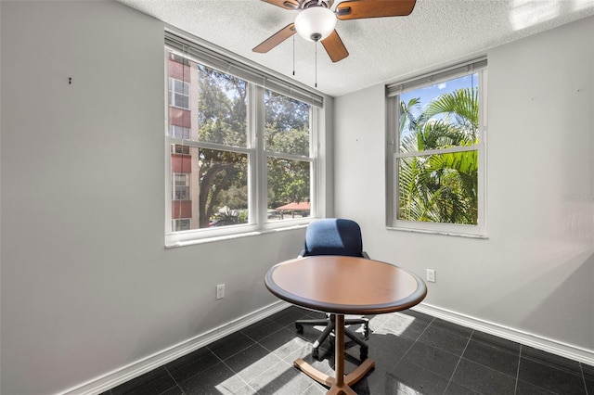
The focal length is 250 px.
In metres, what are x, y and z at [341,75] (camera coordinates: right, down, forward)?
(0.47, -1.31, 2.68)

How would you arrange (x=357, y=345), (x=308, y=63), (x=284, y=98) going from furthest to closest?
(x=284, y=98), (x=308, y=63), (x=357, y=345)

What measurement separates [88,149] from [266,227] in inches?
63.1

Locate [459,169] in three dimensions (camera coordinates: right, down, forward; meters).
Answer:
(1.61, -0.28, 2.47)

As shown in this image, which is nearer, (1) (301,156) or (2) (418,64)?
(2) (418,64)

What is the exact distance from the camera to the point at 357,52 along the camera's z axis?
223 cm

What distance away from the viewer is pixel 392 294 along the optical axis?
1.27m

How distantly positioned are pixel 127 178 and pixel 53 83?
2.06ft

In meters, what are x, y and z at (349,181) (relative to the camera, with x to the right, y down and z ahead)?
(0.67, -0.21, 3.21)

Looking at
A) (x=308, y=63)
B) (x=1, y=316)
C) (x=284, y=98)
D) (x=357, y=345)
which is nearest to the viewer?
(x=1, y=316)

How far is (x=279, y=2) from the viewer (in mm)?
1312

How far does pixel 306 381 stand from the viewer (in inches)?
63.6

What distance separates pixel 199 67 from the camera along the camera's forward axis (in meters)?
2.15

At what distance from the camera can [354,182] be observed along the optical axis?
3.16 m

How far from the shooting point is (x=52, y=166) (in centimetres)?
142

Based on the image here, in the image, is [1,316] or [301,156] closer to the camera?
[1,316]

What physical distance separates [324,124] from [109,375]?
3.08 metres

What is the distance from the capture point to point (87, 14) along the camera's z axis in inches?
60.0

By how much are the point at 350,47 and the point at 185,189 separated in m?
1.86

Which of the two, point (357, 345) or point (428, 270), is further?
point (428, 270)

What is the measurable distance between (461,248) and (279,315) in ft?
6.15

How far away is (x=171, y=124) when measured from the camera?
199 centimetres

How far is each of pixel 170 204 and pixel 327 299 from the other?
1466 mm
